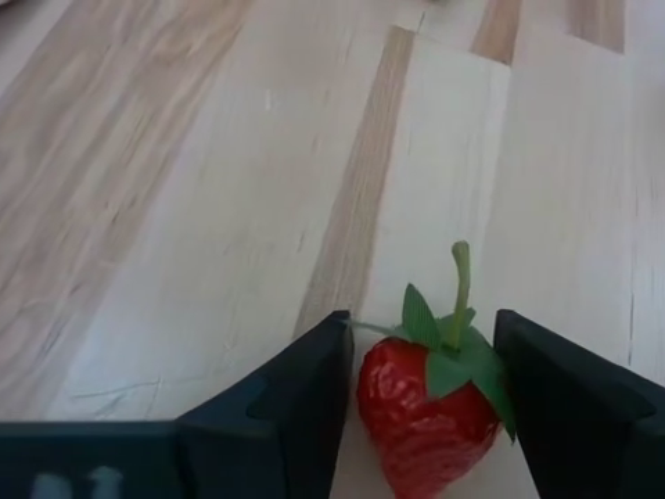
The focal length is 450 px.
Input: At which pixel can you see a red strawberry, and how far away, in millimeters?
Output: (427, 408), 87 millimeters
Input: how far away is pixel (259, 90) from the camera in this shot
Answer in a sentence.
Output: Pixel (259, 90) appears at a camera distance of 128 millimeters.
